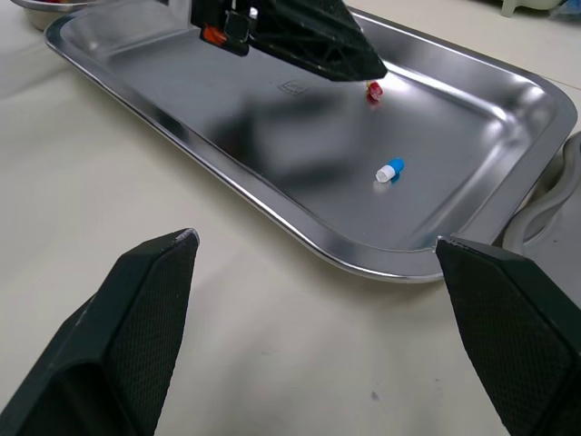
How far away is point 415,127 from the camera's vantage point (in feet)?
0.729

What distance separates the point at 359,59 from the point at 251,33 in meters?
0.059

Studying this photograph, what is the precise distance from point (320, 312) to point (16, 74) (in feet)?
0.818

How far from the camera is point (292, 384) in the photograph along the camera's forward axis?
0.382ft

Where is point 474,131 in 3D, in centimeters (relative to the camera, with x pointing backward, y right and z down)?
(-22.3, 11.7, -5.6)

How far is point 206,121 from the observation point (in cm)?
21.0

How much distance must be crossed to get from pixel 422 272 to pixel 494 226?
4.1cm

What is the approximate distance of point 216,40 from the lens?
0.187 metres

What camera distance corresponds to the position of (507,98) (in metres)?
0.230

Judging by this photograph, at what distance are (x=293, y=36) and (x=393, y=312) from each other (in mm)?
142

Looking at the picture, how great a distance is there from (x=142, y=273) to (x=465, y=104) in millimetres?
247

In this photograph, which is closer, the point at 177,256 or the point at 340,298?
the point at 177,256

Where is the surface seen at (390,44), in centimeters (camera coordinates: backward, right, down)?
(-27.3, 7.8, -13.7)

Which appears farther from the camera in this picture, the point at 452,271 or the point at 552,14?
the point at 552,14

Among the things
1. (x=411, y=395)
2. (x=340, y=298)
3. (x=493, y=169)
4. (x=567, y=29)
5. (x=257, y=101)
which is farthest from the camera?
(x=567, y=29)

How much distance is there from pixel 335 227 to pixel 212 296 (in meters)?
0.062

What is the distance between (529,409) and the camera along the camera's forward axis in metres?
0.064

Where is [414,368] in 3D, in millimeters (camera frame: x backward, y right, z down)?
(-121, 43, 51)

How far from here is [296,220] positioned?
135 millimetres

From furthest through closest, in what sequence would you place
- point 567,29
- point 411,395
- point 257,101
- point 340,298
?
point 567,29 → point 257,101 → point 340,298 → point 411,395

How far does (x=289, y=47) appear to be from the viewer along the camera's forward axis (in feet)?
0.605

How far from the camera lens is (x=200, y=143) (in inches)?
6.47

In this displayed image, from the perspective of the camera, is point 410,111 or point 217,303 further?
point 410,111
